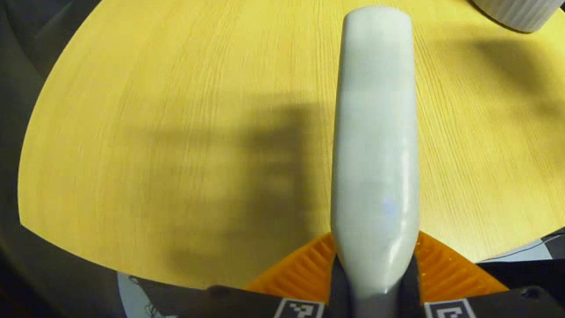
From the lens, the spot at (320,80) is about 11.6 inches away.
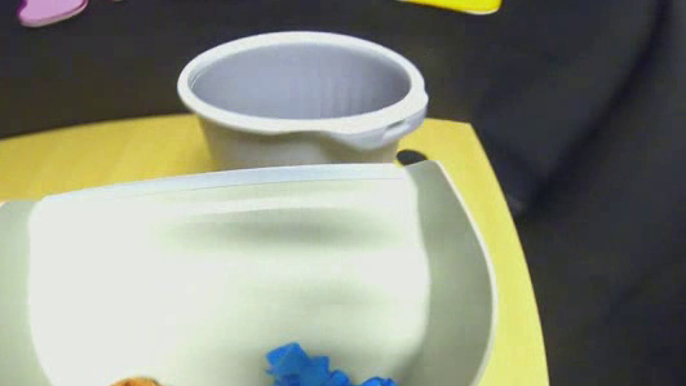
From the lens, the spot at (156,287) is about 6.1 inches away.
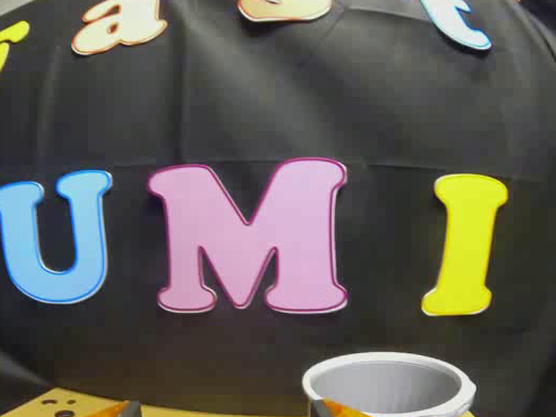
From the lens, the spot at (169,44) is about 23.6 inches away.
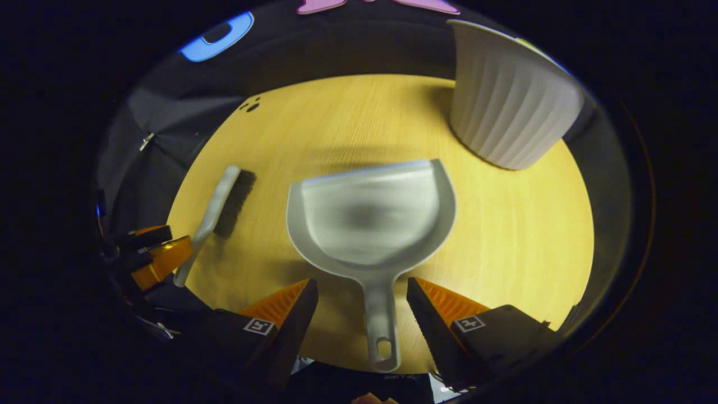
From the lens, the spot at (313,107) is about 13.6 inches away.
